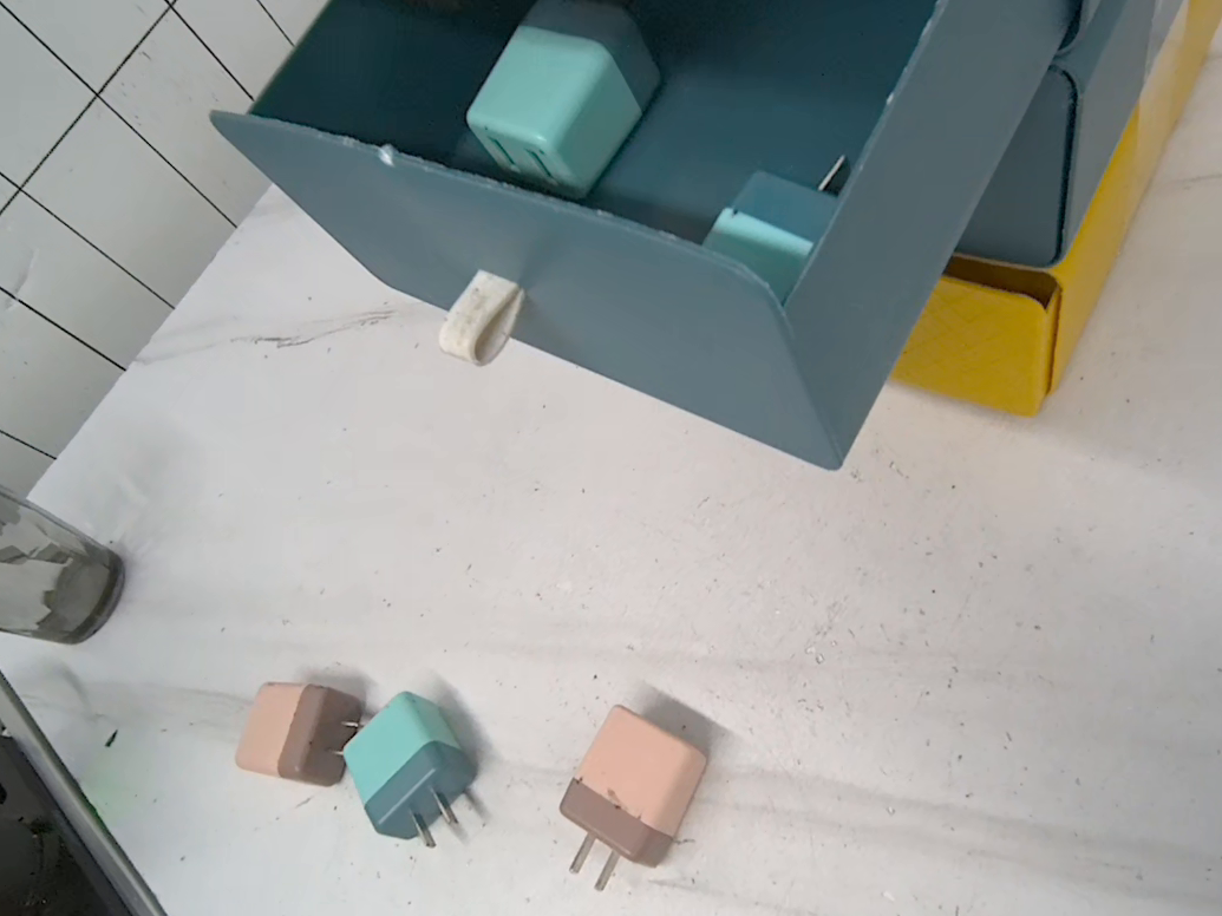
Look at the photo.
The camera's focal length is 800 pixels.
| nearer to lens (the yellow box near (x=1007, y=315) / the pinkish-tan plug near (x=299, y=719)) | yellow box |
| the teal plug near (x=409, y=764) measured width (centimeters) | 6.0 |
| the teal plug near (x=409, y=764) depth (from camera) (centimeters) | 34.2 |
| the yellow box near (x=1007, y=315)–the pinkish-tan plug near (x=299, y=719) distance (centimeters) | 34.7 |
